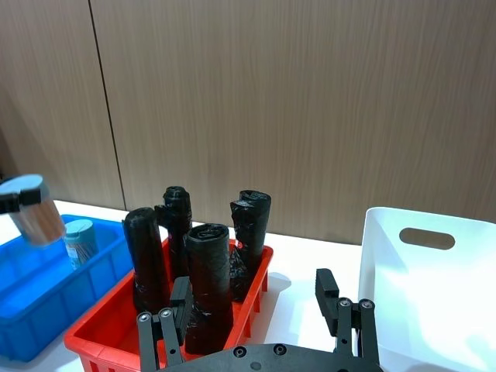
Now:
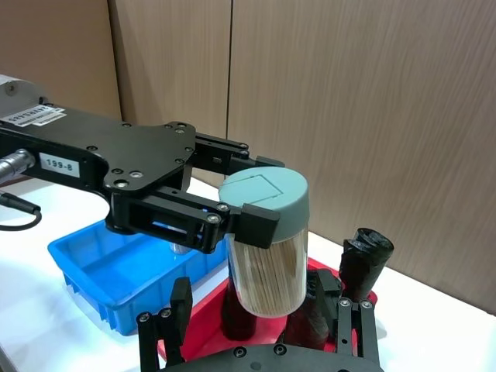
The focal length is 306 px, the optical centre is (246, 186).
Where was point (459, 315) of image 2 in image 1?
[345, 255]
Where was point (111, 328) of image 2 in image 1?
[10, 358]
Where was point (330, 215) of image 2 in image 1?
[228, 204]
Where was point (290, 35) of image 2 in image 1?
[155, 50]
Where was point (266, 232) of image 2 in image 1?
moved
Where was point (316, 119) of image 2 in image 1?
[195, 120]
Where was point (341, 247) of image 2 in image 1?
hidden
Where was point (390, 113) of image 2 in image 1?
[252, 102]
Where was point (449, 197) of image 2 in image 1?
[312, 160]
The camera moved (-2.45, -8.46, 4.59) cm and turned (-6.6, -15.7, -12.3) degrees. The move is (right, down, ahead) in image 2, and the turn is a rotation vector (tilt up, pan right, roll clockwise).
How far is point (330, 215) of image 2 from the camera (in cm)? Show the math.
Match in image 1: (228, 204)
Lens distortion: small
Corrected for the turn = (228, 204) rotated by (6.6, 15.7, 12.3) degrees = (313, 174)
Shift in y = 174 − 215 = -41 px
Pixels from centre = 174 − 186 = -12 px
Depth = (focal length × move down − pixels from centre × move ahead) / shift = (306 × (-8.46) − (-12) × 4.59) / (-41) = (-2588.76 − (-55.08)) / (-41) = -2533.68 / (-41) = 61.8 cm
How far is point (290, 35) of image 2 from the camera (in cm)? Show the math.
Match in image 1: (155, 50)
Lens distortion: small
Corrected for the turn = (155, 50) rotated by (6.6, 15.7, 12.3) degrees = (273, 2)
Shift in y = 2 − 35 = -33 px
Pixels from centre = 2 − 186 = -184 px
Depth = (focal length × move down − pixels from centre × move ahead) / shift = (306 × (-8.46) − (-184) × 4.59) / (-33) = (-2588.76 − (-844.56)) / (-33) = -1744.2 / (-33) = 52.9 cm
